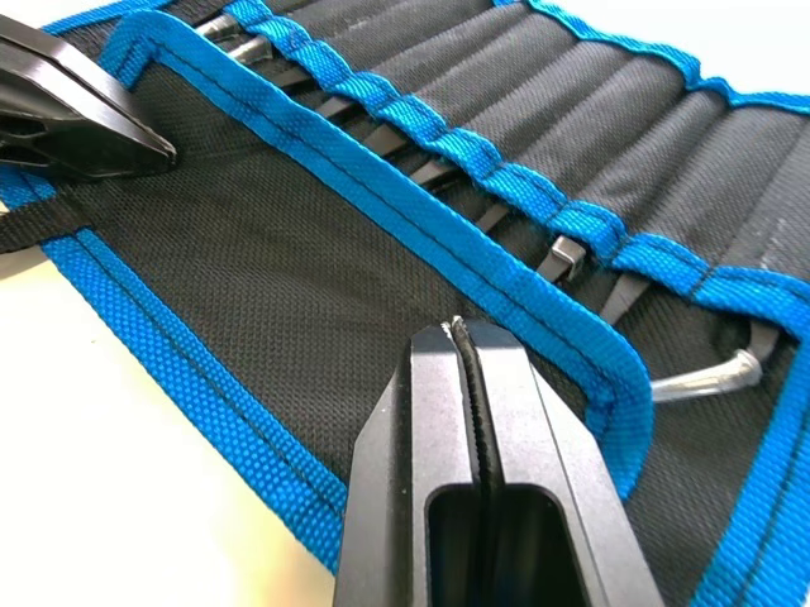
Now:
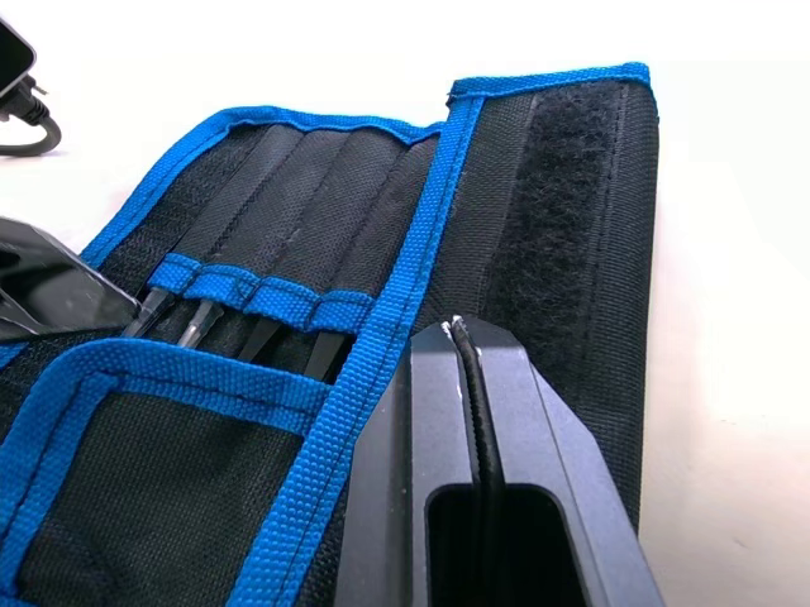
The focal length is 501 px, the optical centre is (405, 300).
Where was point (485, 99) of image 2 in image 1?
out of view
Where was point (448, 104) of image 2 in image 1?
out of view
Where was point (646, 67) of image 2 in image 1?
out of view
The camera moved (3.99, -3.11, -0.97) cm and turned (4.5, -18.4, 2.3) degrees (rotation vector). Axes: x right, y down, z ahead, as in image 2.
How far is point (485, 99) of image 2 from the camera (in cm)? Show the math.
Same point in image 1: out of view, so can't triangulate
Estimated depth: about 15.6 cm
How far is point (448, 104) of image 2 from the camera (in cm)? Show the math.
Same point in image 1: out of view, so can't triangulate
Estimated depth: about 15.9 cm
